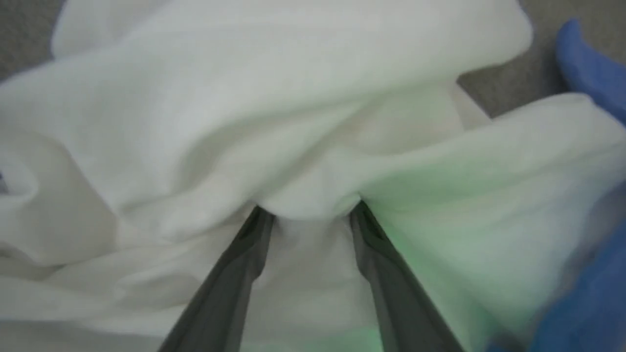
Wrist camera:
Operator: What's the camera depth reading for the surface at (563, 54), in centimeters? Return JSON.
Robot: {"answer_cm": 9.6}
